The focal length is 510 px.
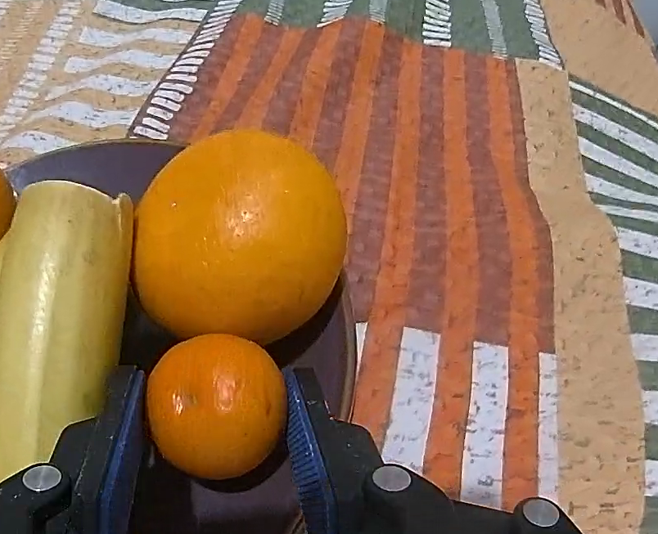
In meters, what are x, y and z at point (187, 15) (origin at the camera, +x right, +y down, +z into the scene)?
(-0.080, -0.154, 0.273)

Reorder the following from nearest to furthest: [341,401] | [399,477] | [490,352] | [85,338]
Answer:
[399,477]
[85,338]
[341,401]
[490,352]

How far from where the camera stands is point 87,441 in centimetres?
8.3

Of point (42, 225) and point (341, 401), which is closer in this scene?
point (42, 225)

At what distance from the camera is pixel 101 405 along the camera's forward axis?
0.106 m

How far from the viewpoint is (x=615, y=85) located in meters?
0.273

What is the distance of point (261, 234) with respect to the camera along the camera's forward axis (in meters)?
0.121

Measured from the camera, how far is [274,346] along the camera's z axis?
14.6cm

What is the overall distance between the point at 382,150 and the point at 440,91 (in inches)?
2.31

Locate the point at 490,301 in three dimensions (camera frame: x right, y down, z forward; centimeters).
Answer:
(5.6, 1.2, 16.8)

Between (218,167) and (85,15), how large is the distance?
0.227 meters

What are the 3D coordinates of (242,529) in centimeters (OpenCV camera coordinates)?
(-1.8, 6.4, 11.1)

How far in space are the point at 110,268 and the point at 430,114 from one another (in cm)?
17.5

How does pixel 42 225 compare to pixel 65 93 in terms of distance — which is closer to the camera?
pixel 42 225

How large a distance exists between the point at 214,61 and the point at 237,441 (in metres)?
0.208

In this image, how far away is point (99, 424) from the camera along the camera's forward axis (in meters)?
0.088

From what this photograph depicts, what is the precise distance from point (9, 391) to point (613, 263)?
0.682ft

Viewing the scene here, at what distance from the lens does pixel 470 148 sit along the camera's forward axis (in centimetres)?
22.3

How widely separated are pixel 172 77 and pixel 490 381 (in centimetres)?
20.4

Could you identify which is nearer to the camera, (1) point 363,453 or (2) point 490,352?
(1) point 363,453

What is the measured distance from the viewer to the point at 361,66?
245 mm

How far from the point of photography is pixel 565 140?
23.5cm

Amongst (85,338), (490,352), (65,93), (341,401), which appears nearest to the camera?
(85,338)
